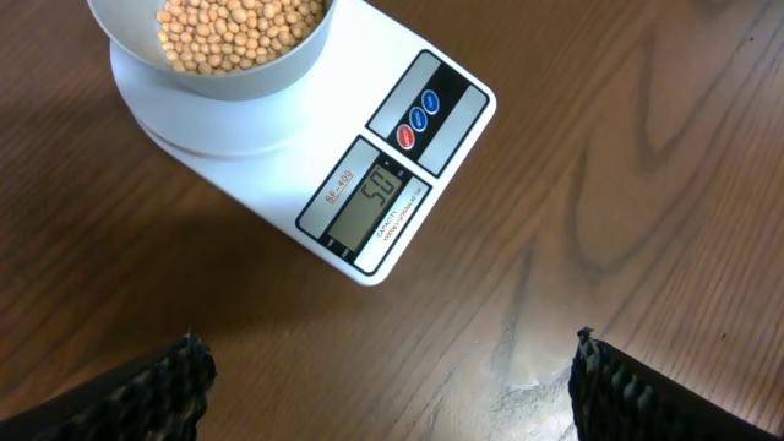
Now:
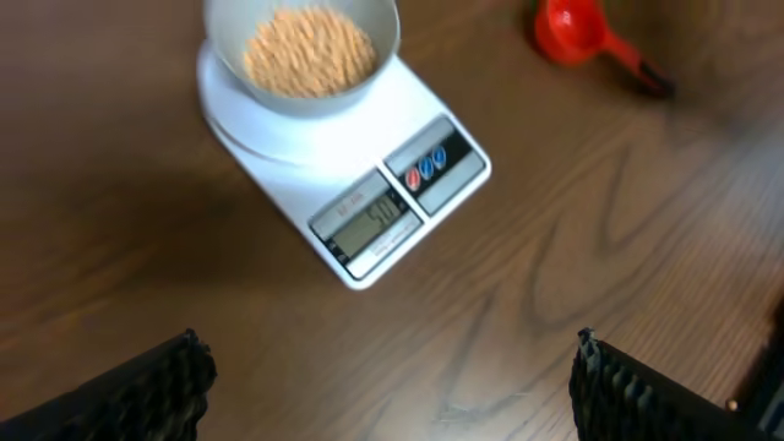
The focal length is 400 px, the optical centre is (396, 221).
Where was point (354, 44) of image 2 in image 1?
out of view
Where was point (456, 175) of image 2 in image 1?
[457, 120]
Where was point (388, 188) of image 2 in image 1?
[380, 155]
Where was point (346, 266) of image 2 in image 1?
[353, 262]
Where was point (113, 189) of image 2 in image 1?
[59, 240]
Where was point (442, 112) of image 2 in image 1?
[423, 47]
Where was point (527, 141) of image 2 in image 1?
[530, 55]
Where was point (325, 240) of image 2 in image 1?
[319, 238]
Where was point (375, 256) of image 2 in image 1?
[384, 241]
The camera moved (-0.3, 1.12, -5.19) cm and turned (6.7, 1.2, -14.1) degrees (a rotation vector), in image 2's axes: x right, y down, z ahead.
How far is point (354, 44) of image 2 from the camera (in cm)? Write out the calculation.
Match in image 1: out of view, so can't triangulate
Depth by eye ≈ 28.5 cm
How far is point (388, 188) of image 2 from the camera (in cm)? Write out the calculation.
Match in image 1: (380, 155)
Lens distortion: small
With the camera's turn undone = (380, 155) rotated by (-6.7, -1.2, 14.1) degrees = (383, 199)
Shift in y = 199 - 188 = 11 px
Pixels from centre = 199 - 221 = -22 px
Depth = (focal length · move down - pixels from centre · move ahead) / shift = (400 · 1.12 - (-22) · (-5.19)) / 11 = (448 - 114.18) / 11 = 333.82 / 11 = 30.3 cm
